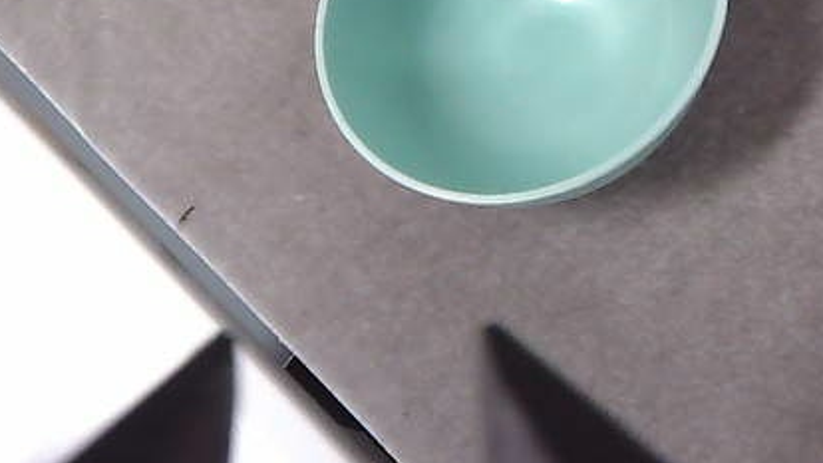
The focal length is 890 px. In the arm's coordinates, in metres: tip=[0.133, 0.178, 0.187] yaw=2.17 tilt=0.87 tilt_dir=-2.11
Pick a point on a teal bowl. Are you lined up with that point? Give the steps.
Teal bowl: pixel (521, 16)
Spot straight below the gripper: (607, 446)
Offset right in the image ~ -0.012 m
Offset up in the image ~ 0.142 m
Image right, in the arm's axes = (cos(yaw), sin(yaw)) = (cos(2.17), sin(2.17)) = (-0.564, 0.826)
Image up, in the arm's axes = (-sin(yaw), cos(yaw)) = (-0.826, -0.564)
Move = offset right * image right + offset up * image up = -0.012 * (-0.564, 0.826) + 0.142 * (-0.826, -0.564) = (-0.111, -0.090) m
Target = tip + move = (0.133, 0.178) + (-0.111, -0.090) = (0.022, 0.088) m
Length of the move = sqrt((-0.111)**2 + (-0.090)**2) = 0.143 m
Lined up (within 0.02 m)? 0.143 >= 0.02, so no
